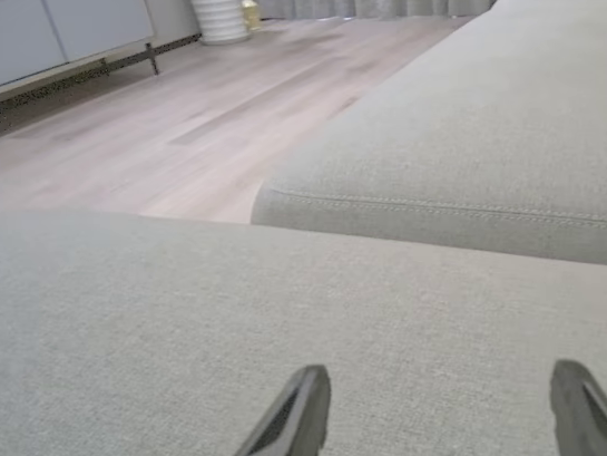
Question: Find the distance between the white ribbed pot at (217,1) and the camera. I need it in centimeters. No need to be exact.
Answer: It's roughly 354cm from the lens.

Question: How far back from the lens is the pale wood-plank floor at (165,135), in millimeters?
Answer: I'd say 2099mm.

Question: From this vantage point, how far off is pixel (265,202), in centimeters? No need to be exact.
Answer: Roughly 63cm.

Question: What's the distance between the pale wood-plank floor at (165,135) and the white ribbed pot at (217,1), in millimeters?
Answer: roughly 1722mm

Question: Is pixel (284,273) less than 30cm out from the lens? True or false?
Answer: False

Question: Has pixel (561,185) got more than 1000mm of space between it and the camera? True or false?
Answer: False

